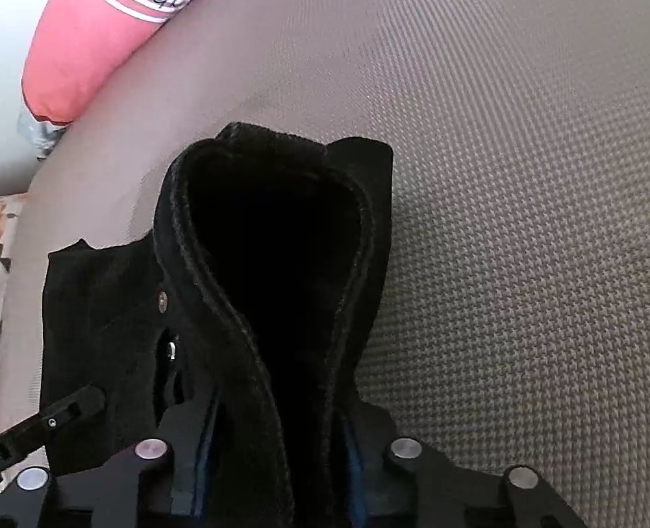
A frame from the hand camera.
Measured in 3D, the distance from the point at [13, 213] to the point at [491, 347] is 89.7 cm.
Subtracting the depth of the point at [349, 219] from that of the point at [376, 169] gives 3.5 cm.
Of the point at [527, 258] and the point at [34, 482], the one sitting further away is the point at [527, 258].
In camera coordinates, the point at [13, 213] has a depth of 65.7 cm.
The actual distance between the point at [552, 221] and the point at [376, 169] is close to 6.6 cm.
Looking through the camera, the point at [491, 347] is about 12.1 cm away.
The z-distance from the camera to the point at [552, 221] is 11.8 cm.
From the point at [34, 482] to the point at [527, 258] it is 14.7 cm.
